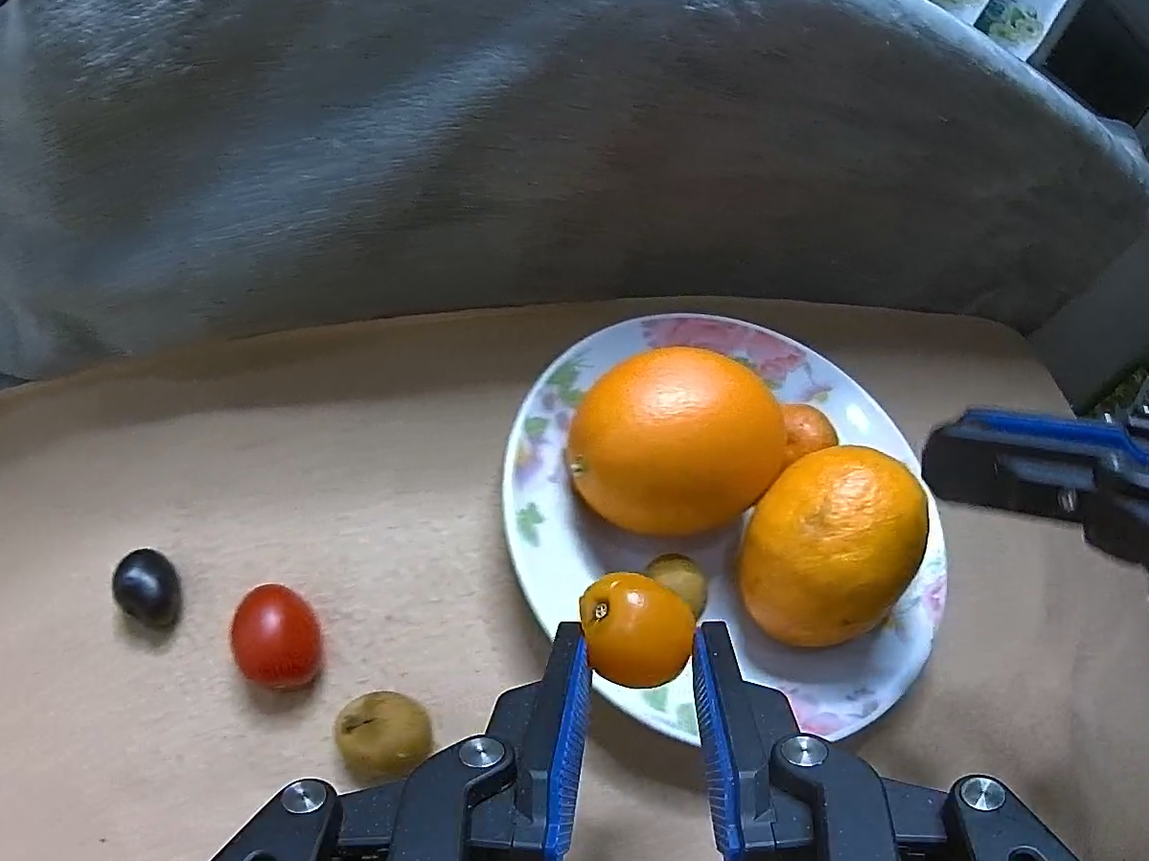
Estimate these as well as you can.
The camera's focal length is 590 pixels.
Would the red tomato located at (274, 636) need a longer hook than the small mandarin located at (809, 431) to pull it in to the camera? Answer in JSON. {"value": "no"}
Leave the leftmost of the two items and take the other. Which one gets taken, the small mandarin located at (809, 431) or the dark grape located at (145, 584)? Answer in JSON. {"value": "the small mandarin"}
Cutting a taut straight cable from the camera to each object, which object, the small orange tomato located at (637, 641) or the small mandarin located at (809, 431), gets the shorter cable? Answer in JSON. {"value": "the small orange tomato"}
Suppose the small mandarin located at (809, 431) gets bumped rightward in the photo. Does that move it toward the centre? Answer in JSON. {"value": "no"}
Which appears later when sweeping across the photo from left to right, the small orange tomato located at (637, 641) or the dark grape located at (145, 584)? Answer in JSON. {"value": "the small orange tomato"}
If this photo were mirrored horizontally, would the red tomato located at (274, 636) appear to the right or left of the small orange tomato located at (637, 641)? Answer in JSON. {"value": "right"}
